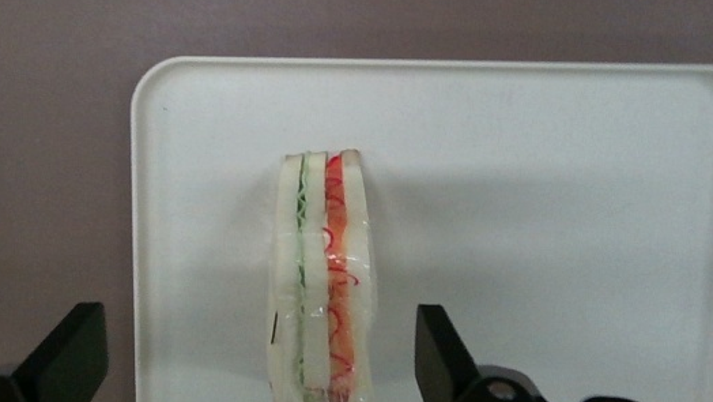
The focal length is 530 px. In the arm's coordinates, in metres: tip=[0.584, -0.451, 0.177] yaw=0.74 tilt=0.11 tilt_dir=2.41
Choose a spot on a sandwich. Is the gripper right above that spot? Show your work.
Sandwich: pixel (325, 286)
Spot straight below the gripper: (284, 223)
Gap right in the picture ≈ 0.022 m
Gap up in the picture ≈ -0.027 m
Picture right, in the arm's axes = (cos(yaw), sin(yaw)) = (cos(0.74), sin(0.74)) = (0.738, 0.674)
Picture up, in the arm's axes = (-sin(yaw), cos(yaw)) = (-0.674, 0.738)
Move = gap right * picture right + gap up * picture up = 0.022 * (0.738, 0.674) + (-0.027) * (-0.674, 0.738) = (0.034, -0.005) m
Target = tip + move = (0.584, -0.451) + (0.034, -0.005) = (0.618, -0.456) m
Distance to move = sqrt(0.034^2 + (-0.005)^2) = 0.034 m
Lined up (within 0.02 m)? 0.034 >= 0.02, so no
